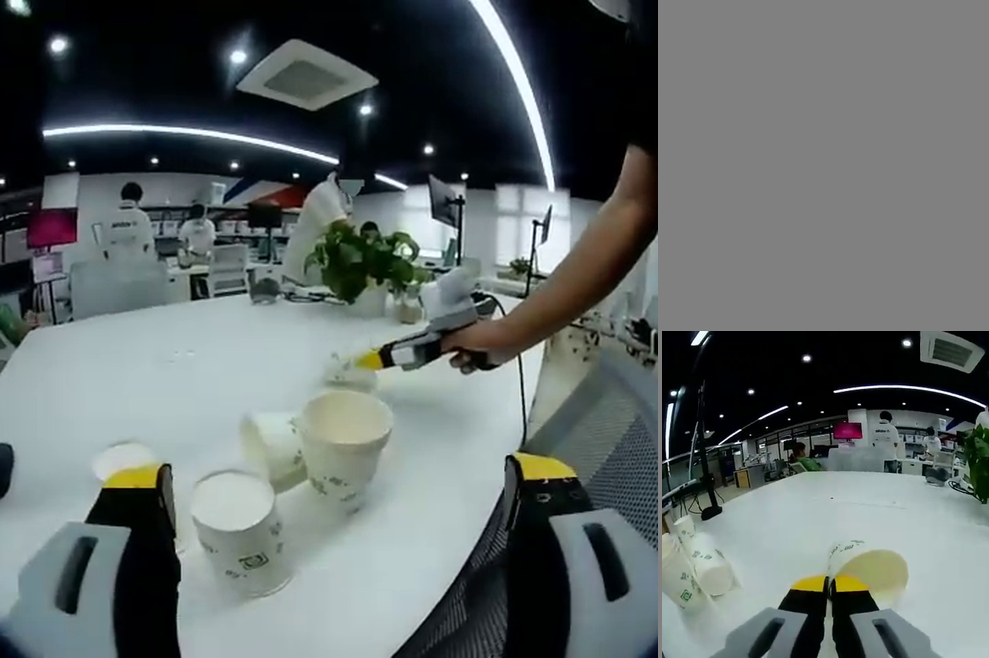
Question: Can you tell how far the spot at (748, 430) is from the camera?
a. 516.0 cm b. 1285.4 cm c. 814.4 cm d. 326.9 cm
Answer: a

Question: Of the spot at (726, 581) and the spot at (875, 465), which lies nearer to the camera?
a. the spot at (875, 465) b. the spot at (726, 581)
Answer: b

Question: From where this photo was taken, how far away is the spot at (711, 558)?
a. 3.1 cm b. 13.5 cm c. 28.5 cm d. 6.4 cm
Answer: b

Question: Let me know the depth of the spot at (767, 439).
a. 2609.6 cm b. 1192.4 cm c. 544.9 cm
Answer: c

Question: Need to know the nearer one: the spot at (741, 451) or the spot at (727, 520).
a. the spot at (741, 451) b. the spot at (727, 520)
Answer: b

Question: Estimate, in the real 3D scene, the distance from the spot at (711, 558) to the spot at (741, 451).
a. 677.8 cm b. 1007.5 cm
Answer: a

